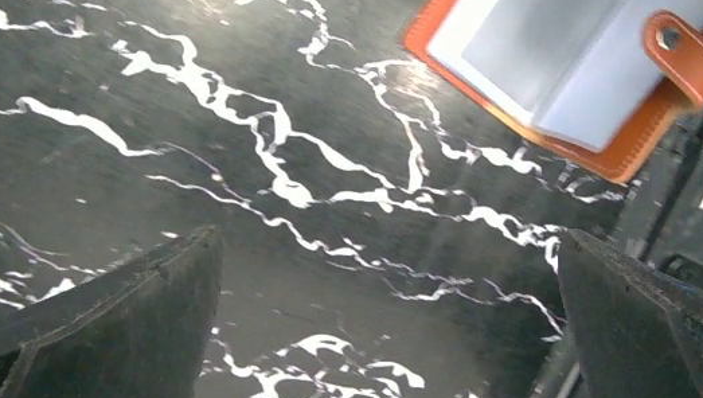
depth at the holder at <570, 47> - 29.4 cm
point <316, 89> distance from lens - 28.9 cm
distance from camera to point <315, 344> - 32.6 cm
distance from camera to point <34, 354> - 7.7 cm
point <551, 240> distance from lens - 33.1 cm
